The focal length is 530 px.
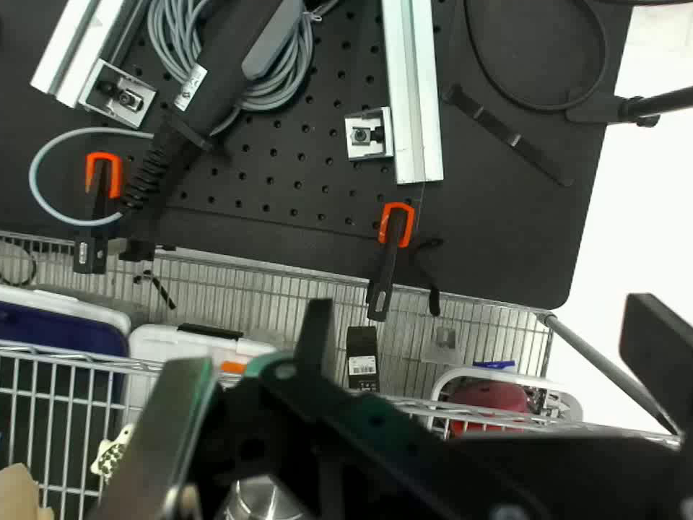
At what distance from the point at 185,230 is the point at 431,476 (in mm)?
453

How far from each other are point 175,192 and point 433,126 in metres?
0.239

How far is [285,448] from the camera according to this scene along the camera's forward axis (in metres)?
0.113

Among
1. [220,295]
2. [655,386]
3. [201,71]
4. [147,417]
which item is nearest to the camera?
[147,417]

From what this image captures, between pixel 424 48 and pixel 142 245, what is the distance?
33.1 cm

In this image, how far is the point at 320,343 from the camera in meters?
0.124

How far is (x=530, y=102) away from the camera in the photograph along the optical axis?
46.3cm

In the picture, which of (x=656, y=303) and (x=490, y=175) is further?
(x=490, y=175)

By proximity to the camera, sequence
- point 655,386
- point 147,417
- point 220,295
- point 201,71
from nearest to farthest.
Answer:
point 147,417 < point 655,386 < point 201,71 < point 220,295

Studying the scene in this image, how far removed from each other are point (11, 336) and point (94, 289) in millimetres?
289

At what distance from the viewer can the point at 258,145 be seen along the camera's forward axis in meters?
0.481

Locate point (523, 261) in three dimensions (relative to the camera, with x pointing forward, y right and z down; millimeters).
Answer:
(478, 164, 1)

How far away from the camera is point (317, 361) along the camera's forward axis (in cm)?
11.7

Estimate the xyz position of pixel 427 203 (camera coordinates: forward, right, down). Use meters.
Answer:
(0.477, 0.074, -0.052)

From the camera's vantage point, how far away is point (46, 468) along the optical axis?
59.1 centimetres

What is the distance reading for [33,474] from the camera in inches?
23.85

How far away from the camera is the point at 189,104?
456 millimetres

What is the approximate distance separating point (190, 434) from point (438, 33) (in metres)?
0.451

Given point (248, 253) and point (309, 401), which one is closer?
point (309, 401)

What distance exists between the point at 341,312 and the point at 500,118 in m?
0.383

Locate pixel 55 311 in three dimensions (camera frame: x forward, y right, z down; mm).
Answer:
(1003, -525, 94)

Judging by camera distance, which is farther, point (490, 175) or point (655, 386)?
point (490, 175)

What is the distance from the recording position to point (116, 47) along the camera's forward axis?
1.601 feet
